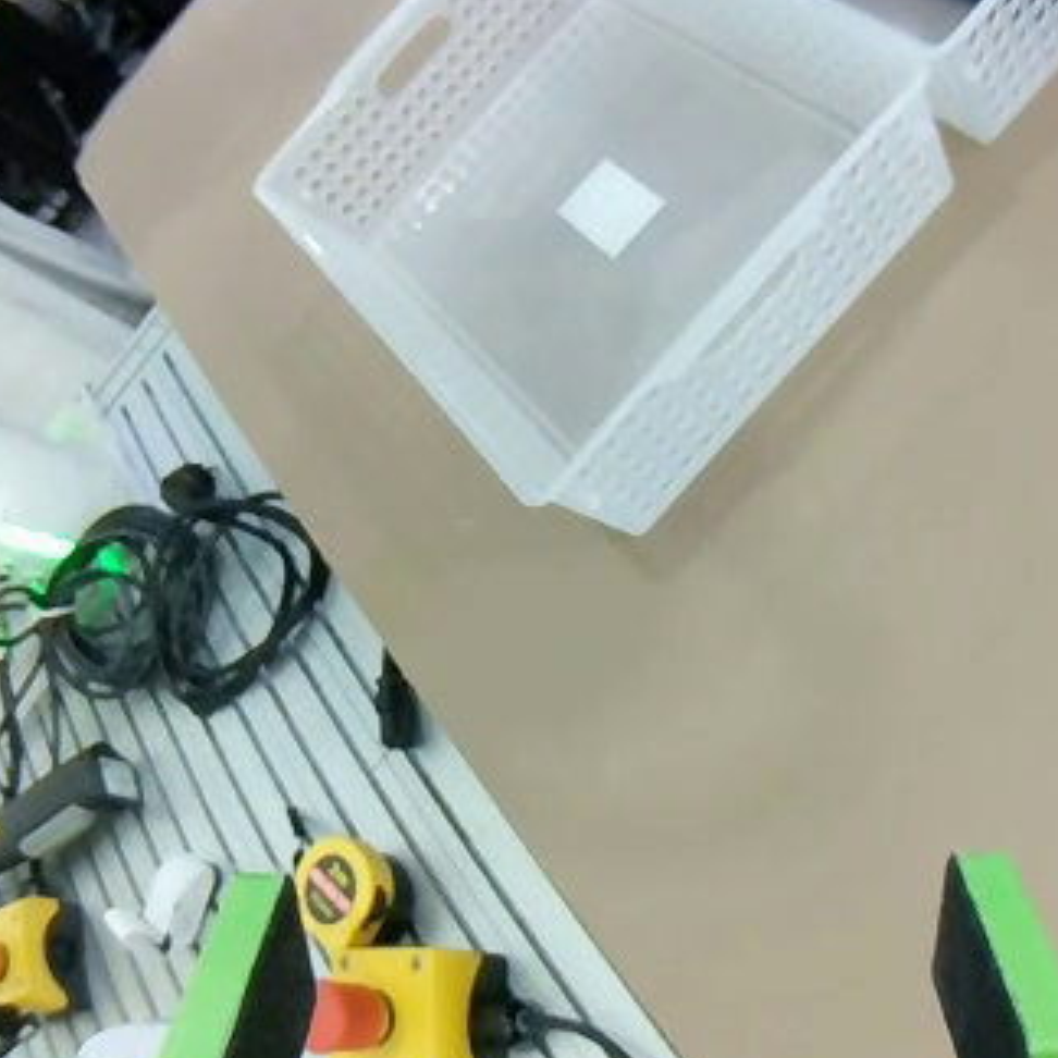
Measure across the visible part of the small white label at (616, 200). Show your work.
Physical span ≈ 3.8 cm
Opposite edges: (585, 237), (636, 178)
Span in the image = √((636 − 585)² + (237 − 178)²) = 78 px
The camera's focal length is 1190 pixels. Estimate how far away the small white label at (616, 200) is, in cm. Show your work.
Distance from the camera = focal length × physical span ÷ span in the image = 1190 × 3.8 ÷ 78 = 58.0 cm
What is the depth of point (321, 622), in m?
0.76
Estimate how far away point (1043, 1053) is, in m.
0.10
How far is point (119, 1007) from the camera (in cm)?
74.3
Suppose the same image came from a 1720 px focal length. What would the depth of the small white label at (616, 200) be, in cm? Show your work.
Distance from the camera = focal length × physical span ÷ span in the image = 1720 × 3.8 ÷ 78 = 83.8 cm
